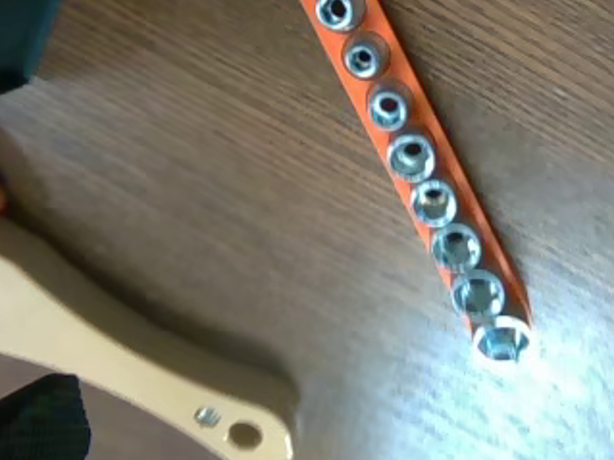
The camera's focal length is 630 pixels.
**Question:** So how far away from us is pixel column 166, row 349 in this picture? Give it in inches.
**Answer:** 7.8 inches

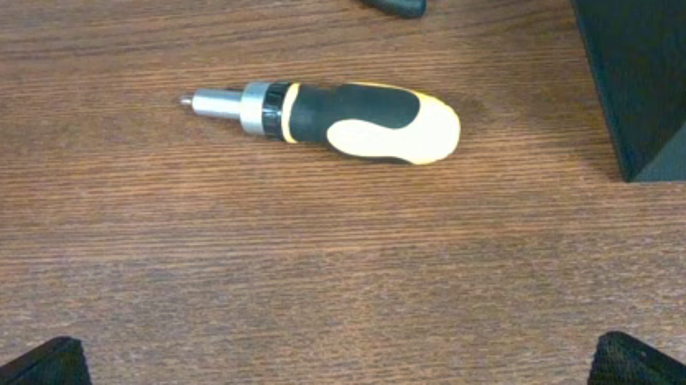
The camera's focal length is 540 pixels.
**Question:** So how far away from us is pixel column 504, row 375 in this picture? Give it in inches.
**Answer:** 7.2 inches

